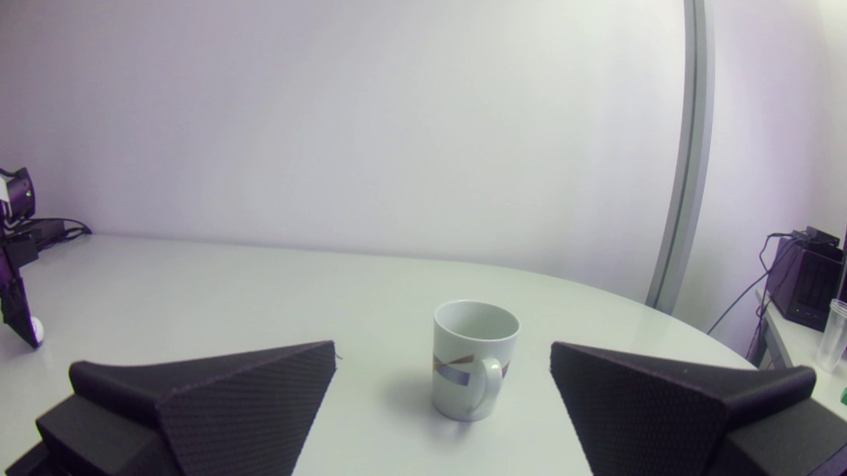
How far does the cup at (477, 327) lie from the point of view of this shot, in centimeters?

36.3 centimeters.

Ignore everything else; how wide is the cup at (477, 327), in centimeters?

6.8 centimeters.

